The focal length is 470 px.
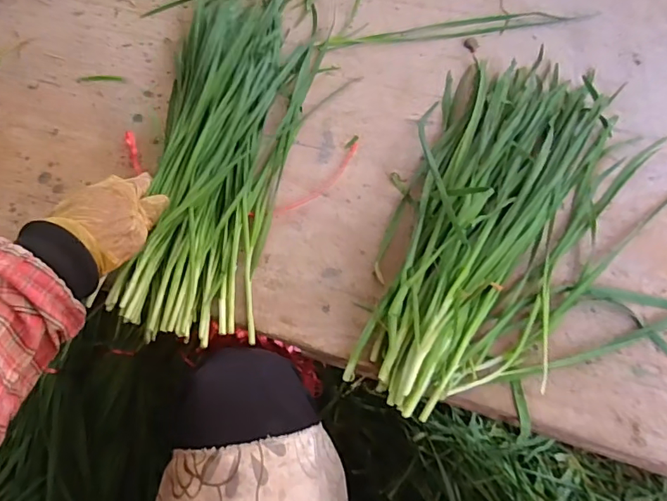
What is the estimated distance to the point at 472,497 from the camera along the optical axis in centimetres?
57.3

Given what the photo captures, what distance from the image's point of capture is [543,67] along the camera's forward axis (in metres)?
0.576

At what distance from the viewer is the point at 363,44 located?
569 mm

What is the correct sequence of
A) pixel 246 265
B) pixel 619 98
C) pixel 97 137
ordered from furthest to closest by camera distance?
pixel 619 98
pixel 97 137
pixel 246 265

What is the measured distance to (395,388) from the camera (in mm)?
380

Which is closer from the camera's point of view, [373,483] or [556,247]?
[556,247]

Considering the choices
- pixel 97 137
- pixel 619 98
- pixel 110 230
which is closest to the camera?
pixel 110 230

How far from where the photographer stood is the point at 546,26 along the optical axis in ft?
2.001

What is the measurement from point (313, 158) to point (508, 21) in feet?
1.050

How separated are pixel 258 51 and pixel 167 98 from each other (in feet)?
0.385

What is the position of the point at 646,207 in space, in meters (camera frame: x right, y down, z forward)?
(0.287, -0.046, 0.508)

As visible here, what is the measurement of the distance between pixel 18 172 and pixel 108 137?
101 mm

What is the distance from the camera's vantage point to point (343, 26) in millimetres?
575

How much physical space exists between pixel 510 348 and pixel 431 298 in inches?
3.28

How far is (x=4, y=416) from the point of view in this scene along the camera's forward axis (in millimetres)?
266

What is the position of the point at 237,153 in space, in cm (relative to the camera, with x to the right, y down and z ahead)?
(-9.7, -9.8, 45.2)

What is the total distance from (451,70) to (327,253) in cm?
28.0

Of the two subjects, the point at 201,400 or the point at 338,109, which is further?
the point at 338,109

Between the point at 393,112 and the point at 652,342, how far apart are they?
30.5cm

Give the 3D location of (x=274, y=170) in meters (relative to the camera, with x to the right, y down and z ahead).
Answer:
(-0.063, -0.082, 0.470)

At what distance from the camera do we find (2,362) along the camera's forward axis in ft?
0.841

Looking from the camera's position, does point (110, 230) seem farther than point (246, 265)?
No

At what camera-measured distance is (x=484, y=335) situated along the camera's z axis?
1.397 feet
